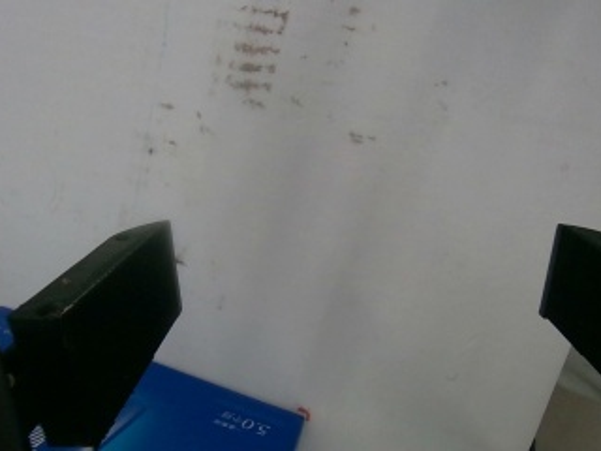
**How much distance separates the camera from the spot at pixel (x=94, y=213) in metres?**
around 0.290 m

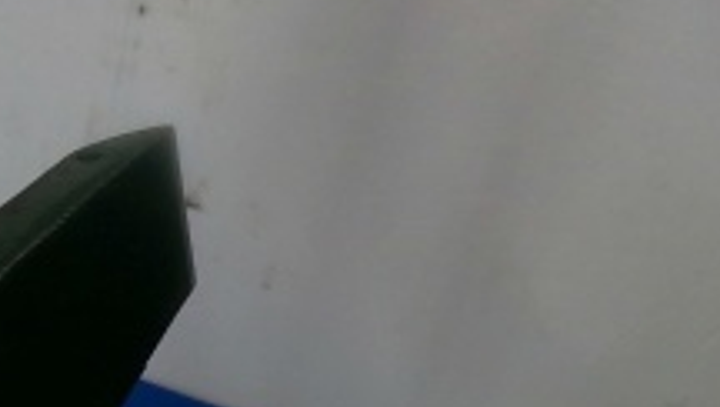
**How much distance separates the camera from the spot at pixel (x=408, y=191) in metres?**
around 0.267 m

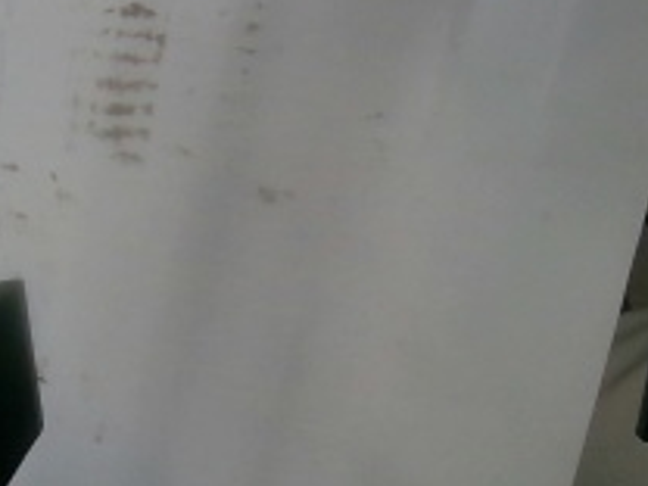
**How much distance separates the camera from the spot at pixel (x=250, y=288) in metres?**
around 0.312 m

